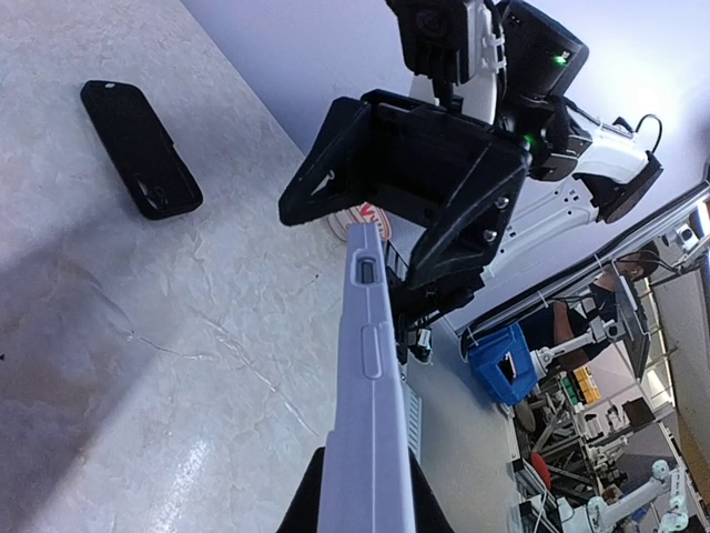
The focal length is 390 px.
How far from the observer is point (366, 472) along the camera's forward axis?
0.05 meters

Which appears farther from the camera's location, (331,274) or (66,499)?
(331,274)

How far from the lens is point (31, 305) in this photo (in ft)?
0.54

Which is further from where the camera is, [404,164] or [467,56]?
[404,164]

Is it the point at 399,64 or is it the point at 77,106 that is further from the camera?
the point at 399,64

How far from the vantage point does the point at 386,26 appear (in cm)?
59.2

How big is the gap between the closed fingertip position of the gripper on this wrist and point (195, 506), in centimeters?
16.2

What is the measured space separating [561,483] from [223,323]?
3.76 meters

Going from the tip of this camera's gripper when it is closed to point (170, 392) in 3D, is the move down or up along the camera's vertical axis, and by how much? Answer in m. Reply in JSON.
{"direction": "down", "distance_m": 0.029}

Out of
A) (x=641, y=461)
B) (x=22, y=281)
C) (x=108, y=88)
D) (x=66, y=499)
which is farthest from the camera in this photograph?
(x=641, y=461)

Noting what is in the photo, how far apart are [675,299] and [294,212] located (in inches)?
205.16

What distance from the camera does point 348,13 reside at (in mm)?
586

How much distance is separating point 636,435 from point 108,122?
13.384ft

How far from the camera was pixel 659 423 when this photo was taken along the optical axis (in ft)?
8.72

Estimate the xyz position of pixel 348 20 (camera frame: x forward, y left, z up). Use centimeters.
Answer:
(59.2, 1.3, 43.0)

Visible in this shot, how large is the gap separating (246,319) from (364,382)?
271mm

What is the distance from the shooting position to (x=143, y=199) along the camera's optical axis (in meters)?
0.27

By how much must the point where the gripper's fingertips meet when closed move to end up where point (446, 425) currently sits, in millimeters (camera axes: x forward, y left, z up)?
(453, -135, -188)

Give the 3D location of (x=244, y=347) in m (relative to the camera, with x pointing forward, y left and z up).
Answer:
(0.303, 0.090, -0.064)

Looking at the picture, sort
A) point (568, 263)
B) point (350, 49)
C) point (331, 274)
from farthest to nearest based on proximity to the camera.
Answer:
point (568, 263) → point (350, 49) → point (331, 274)

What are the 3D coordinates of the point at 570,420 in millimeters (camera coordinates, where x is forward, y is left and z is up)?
(3318, -2149, -1532)

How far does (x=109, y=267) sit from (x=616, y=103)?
81.4cm

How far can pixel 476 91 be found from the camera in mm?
186

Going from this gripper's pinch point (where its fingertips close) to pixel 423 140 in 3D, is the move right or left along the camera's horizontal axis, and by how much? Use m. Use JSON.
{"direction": "right", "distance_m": 0.035}

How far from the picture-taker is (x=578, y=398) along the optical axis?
3.48 m

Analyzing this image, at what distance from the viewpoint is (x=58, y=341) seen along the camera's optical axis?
17.1 cm

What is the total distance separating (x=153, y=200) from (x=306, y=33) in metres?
0.49
